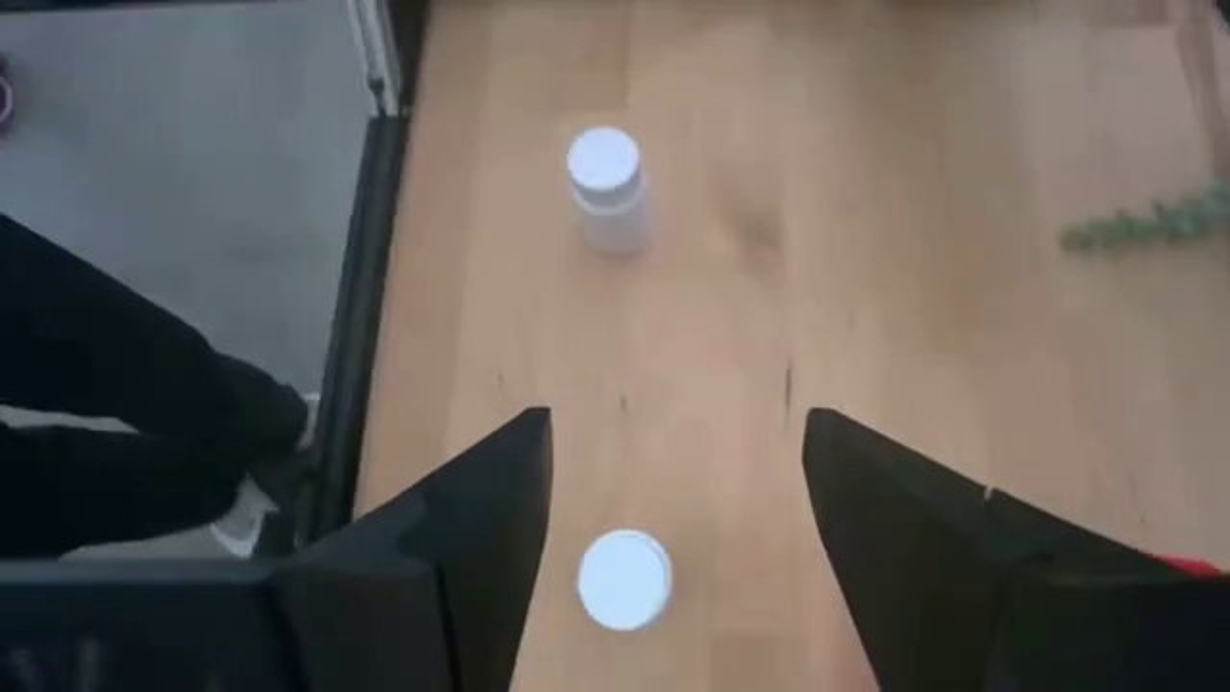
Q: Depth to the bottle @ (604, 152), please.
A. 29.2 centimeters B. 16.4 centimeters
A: A
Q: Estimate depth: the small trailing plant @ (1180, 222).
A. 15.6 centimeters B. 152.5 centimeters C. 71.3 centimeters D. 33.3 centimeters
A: D
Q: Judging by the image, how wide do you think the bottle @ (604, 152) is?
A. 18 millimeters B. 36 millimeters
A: B
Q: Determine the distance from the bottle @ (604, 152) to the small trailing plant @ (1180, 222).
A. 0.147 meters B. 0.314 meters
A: B
